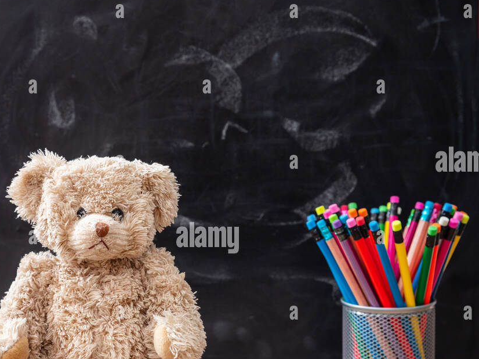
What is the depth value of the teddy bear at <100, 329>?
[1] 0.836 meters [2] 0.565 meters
[1] 0.836 meters
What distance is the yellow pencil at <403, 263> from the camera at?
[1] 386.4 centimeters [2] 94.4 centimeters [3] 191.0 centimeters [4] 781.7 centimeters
[2] 94.4 centimeters
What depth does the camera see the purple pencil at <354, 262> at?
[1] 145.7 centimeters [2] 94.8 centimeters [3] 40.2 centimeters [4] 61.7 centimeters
[2] 94.8 centimeters
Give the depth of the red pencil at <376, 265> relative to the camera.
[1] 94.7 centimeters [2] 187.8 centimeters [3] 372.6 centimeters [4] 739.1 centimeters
[1] 94.7 centimeters
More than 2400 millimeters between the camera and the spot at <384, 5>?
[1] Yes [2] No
[2] No
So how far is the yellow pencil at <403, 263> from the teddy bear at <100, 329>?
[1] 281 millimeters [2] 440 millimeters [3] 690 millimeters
[1] 281 millimeters
